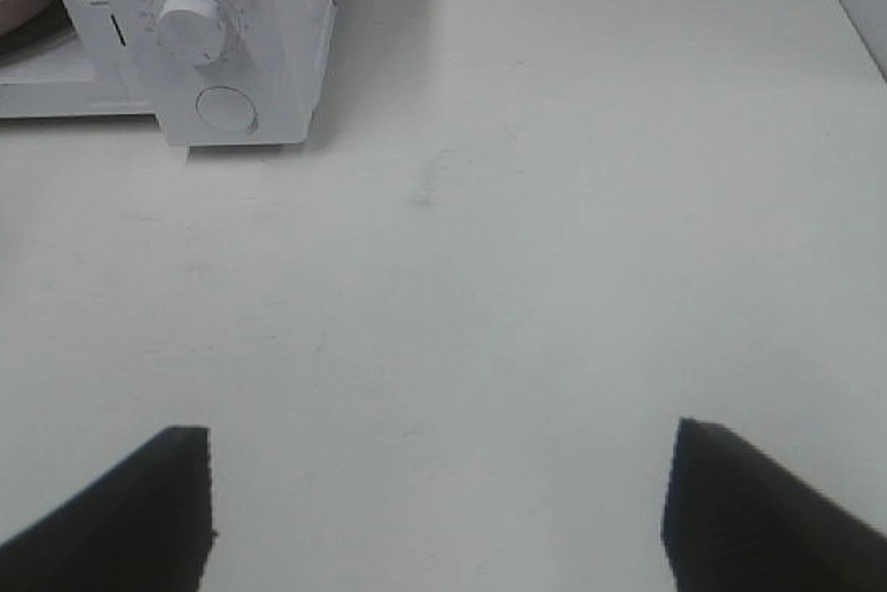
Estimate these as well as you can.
Query: Assuming the button stays put, should the microwave at (269,13) be carried down or up in the picture to reach it?
Result: down
Query: Is the button less than 7.4 centimetres in width?
Result: yep
Query: Say right or left: which way should the microwave at (269,13) move to be centred horizontally in this photo?
Result: right
Query: Tell me: right or left, which way does the button have to move to be centred across the width of the photo?
Result: right
